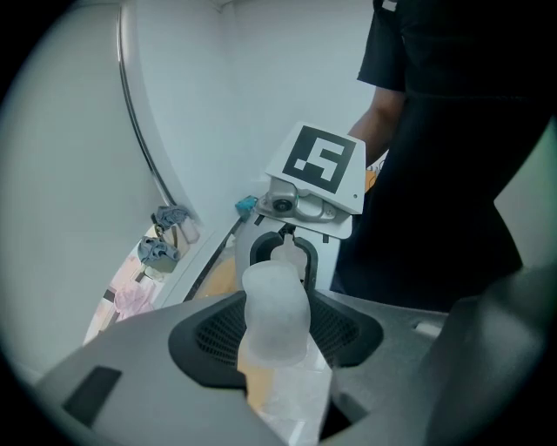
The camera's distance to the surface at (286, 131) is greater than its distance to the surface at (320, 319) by 48.6 in.
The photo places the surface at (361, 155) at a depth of 3.7 in.
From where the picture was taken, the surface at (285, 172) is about 4.5 in away.
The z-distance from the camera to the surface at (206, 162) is 40.3 in.
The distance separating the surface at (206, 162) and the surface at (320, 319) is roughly 51.3 in.
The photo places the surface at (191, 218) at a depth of 42.5 in.
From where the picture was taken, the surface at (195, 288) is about 41.9 in away.
